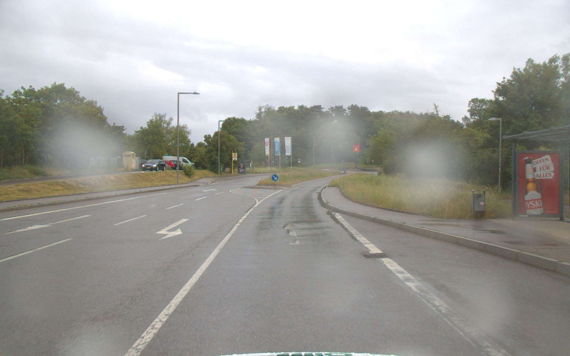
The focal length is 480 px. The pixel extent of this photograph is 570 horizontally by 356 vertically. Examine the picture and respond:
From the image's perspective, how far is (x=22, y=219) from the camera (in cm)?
1445

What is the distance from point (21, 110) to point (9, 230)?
2895 centimetres

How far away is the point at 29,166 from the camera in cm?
3816

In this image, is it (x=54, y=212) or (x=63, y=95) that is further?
(x=63, y=95)

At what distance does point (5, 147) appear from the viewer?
121 ft

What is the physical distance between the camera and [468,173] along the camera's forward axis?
37.2 meters

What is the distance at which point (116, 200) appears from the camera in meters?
22.9

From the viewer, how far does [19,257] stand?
834 cm

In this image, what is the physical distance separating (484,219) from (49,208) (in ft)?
50.8

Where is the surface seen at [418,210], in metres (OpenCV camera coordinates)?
(4.46, 1.17, 16.59)

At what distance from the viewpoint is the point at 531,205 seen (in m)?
14.2

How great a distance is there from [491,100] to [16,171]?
33.3 meters

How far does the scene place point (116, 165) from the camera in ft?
180

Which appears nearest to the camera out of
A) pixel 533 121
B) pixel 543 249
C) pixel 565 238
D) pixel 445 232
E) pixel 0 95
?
pixel 543 249

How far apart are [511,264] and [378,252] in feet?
8.52

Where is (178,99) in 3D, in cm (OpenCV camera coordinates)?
(-1027, -665, 4441)

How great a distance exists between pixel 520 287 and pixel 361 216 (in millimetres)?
10825

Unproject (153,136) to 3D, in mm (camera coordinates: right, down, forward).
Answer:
(-20416, -5441, 71569)

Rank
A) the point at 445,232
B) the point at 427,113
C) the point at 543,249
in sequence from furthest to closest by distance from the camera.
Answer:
the point at 427,113, the point at 445,232, the point at 543,249

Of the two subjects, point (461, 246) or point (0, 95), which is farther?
point (0, 95)

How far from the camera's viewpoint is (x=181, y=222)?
14576 mm

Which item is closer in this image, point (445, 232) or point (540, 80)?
point (445, 232)

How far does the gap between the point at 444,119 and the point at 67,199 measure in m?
40.8
